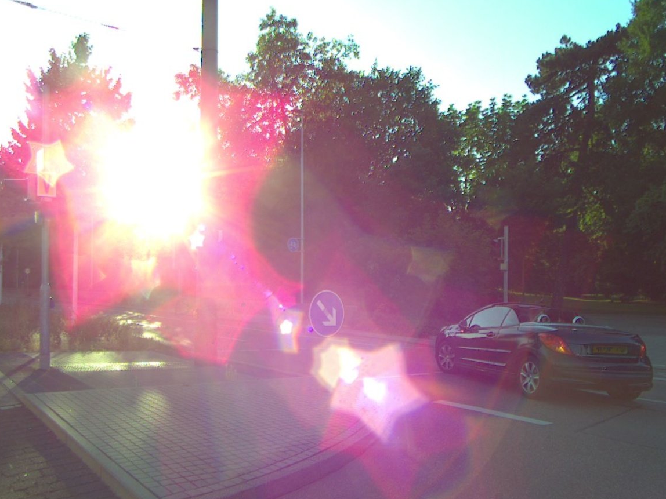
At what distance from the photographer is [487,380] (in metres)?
10.2

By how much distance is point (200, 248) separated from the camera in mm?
10642

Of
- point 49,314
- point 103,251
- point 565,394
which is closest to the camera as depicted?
point 565,394

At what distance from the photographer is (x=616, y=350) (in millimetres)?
8286

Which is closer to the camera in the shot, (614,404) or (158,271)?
(614,404)

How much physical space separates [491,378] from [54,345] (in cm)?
902

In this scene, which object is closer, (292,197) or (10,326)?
(10,326)

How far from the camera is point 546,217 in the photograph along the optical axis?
3836 cm

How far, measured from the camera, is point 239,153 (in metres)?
32.0

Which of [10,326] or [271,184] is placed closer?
[10,326]

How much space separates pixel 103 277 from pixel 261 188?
73.1 feet

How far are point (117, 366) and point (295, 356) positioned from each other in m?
4.40

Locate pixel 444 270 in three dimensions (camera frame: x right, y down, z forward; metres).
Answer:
(4.00, 0.76, 21.72)

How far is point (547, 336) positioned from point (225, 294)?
23.5 metres

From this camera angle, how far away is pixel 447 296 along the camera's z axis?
22.8 m

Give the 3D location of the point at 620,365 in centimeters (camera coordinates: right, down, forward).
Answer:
(379, 151, 822)

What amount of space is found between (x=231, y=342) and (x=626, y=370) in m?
9.39

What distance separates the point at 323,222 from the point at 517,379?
18291 mm

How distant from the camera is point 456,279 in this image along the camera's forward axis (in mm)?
22453

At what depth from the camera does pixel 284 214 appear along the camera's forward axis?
27.9 meters

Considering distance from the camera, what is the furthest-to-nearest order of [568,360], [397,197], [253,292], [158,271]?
[158,271] > [253,292] > [397,197] > [568,360]

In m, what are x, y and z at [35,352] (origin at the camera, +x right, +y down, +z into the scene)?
(-5.79, 1.92, 10.38)

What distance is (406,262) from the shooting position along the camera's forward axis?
2236 centimetres
